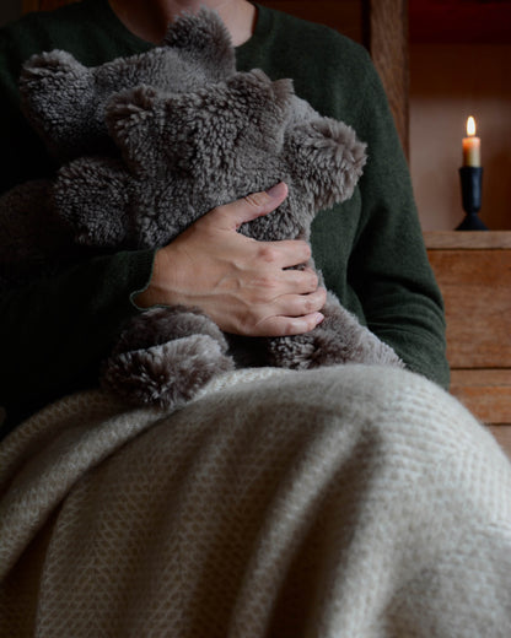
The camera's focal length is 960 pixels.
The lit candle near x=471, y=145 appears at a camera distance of 1.44 m.
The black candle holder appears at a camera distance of 1.46 m.
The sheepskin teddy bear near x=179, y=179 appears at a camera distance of 0.86 m.
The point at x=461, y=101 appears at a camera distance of 1.68 m.
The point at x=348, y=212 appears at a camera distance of 1.06 m.
